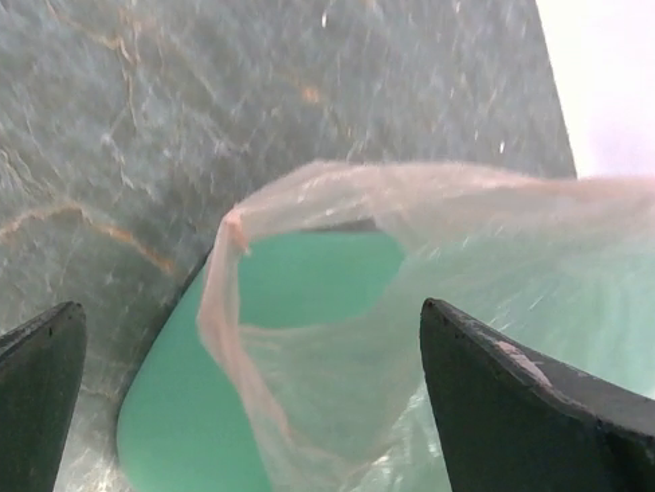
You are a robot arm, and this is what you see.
1. Which of these two is further from the camera: the surface at column 19, row 313, the surface at column 550, row 455?
(a) the surface at column 19, row 313
(b) the surface at column 550, row 455
a
2. Estimate how far from the lens the surface at column 55, row 113 is.
(a) 287 millimeters
(b) 140 millimeters
a
3. depth check: the surface at column 313, row 50 vs the surface at column 58, row 448, which is farther
(a) the surface at column 58, row 448
(b) the surface at column 313, row 50
b
4. What's the distance to the surface at column 529, row 488 from the camera position?
(a) 50 millimeters
(b) 96 millimeters
(c) 182 millimeters
b
5. depth of the surface at column 273, row 139
(a) 400 millimeters
(b) 742 millimeters
(c) 215 millimeters
a
